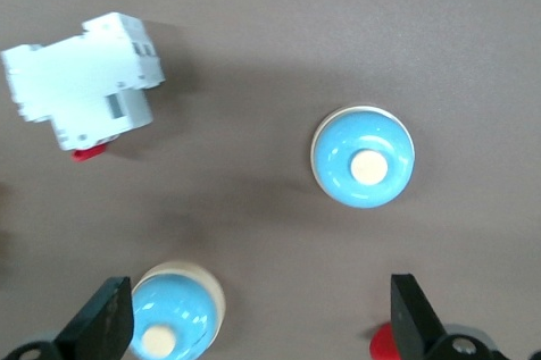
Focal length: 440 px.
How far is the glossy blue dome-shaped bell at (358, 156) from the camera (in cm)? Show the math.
Physical size ≈ 6.0 cm
Edges: (311, 156), (414, 156)
Apparent size = 414 - 311 = 103 px
Depth = focal length · physical size / apparent size = 440 · 6.0 / 103 = 25.6 cm
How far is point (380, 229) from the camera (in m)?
0.29
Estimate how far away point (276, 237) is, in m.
0.29
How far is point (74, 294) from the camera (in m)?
0.30
